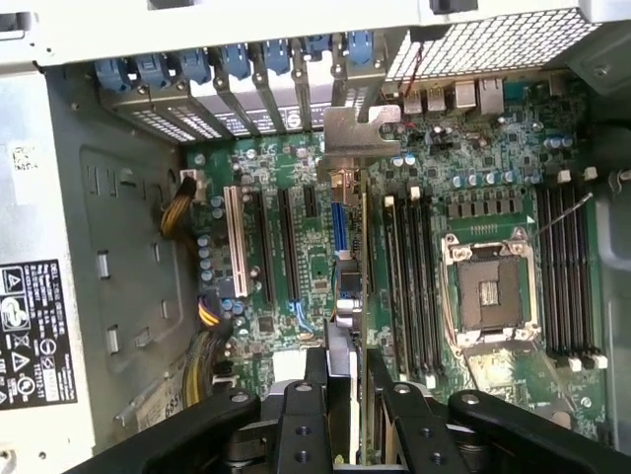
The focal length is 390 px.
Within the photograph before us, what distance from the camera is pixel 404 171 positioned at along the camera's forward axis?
0.308 meters

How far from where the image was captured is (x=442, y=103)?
288 millimetres

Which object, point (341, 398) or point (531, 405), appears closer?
point (341, 398)

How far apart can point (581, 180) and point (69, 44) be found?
1.101 ft

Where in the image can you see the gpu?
(362, 295)

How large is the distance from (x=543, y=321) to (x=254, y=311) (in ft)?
0.771

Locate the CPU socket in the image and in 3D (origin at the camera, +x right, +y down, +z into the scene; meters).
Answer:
[491, 291], at (0.142, 0.040, 0.311)

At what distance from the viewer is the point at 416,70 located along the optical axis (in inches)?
9.60

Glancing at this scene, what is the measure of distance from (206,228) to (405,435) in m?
0.258

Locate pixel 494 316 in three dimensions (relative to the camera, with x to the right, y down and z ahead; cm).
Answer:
(14.5, 6.0, 31.1)

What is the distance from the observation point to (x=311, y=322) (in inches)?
12.42

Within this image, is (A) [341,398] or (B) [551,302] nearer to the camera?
(A) [341,398]

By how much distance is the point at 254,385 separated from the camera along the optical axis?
0.319m

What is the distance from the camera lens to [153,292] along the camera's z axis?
0.807 feet

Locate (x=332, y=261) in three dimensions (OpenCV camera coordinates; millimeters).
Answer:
(14, 16, 312)

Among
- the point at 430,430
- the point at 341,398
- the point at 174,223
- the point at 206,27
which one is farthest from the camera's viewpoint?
the point at 174,223

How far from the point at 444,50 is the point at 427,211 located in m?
0.122

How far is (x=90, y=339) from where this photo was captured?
175mm

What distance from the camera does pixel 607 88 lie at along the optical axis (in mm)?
247
